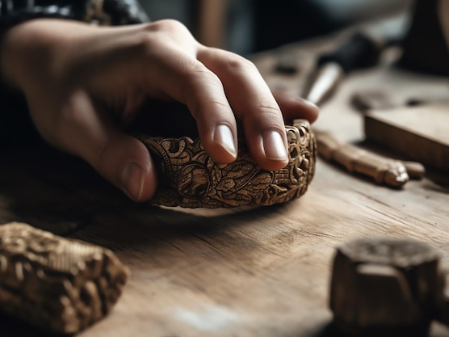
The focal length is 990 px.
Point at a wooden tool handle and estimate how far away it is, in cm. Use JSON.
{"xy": [362, 161], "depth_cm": 52.2}
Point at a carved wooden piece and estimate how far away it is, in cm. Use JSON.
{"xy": [231, 178], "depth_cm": 44.8}
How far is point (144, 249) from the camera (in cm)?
43.4
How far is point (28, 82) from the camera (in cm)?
51.9
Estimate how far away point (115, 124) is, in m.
0.487
